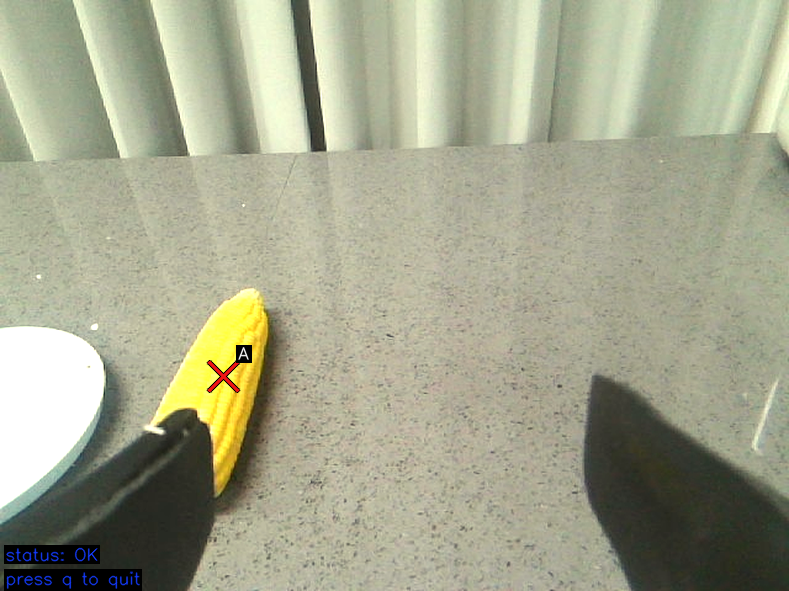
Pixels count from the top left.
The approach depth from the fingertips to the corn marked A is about 21.9 centimetres.
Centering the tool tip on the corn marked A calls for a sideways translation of 10.4 centimetres to the left.
